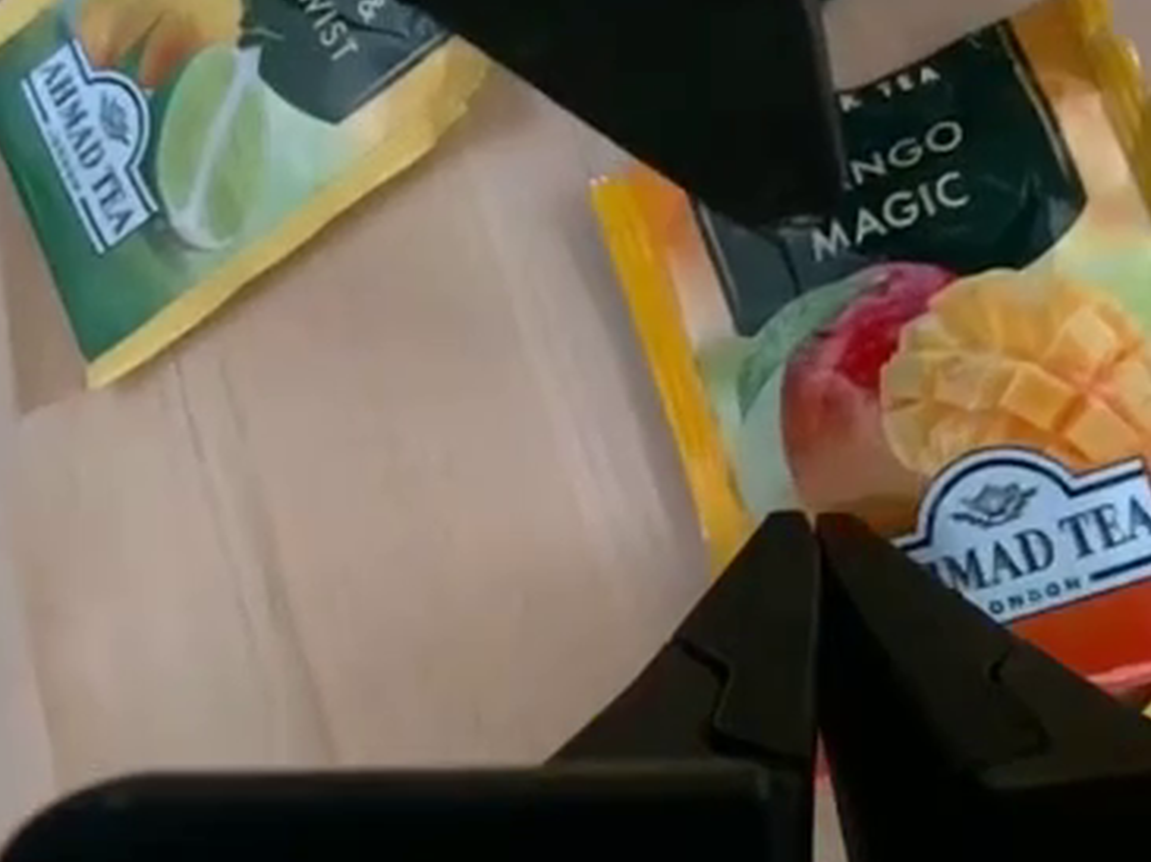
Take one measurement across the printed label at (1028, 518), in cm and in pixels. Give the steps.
Real span ≈ 1.8 cm
Opposite edges: (1006, 448), (1056, 604)
Span in pixels = sqrt((1056 - 1006)^2 + (604 - 448)^2) = 164 px
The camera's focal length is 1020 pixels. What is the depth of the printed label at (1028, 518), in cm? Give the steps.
Depth = focal length * real span / span in pixels = 1020 * 1.8 / 164 = 11.2 cm
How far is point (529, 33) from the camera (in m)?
0.076
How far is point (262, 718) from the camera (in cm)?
13.7
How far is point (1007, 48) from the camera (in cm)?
12.0
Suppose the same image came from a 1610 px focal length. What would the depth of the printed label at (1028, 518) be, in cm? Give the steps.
Depth = focal length * real span / span in pixels = 1610 * 1.8 / 164 = 17.7 cm
